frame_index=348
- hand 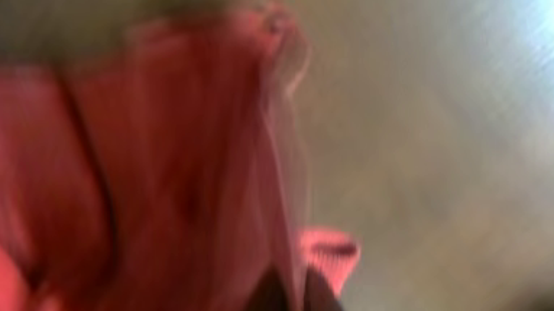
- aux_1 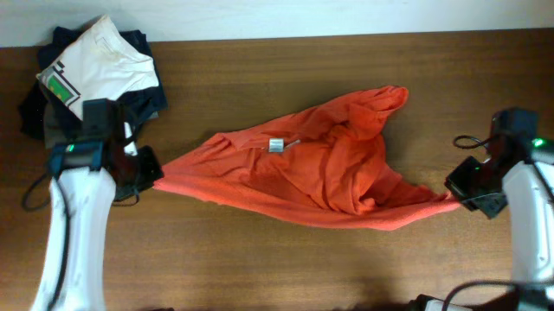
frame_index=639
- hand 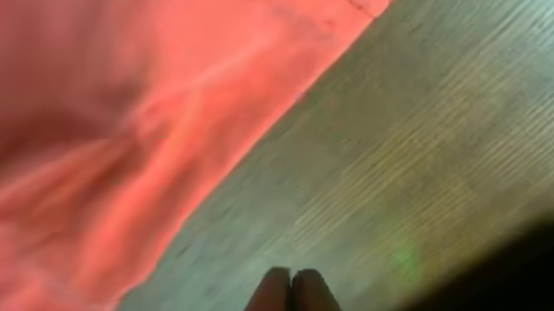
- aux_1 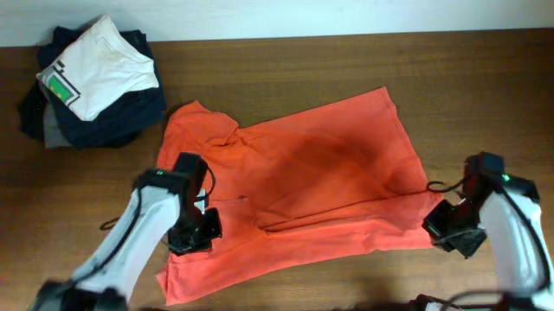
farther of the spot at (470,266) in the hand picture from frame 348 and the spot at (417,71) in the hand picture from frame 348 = The spot at (470,266) in the hand picture from frame 348
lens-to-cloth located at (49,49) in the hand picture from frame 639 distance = 13.5 cm
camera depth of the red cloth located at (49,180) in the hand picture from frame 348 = 25.1 cm
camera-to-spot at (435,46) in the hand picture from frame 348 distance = 21.6 cm
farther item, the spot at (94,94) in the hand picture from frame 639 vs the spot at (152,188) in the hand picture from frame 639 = The spot at (152,188) in the hand picture from frame 639
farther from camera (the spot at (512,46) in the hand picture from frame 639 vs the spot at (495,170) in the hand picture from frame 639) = The spot at (495,170) in the hand picture from frame 639
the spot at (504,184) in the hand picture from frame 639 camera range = 17.2 cm
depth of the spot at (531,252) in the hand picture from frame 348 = 26.3 cm
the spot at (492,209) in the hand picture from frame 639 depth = 18.0 cm
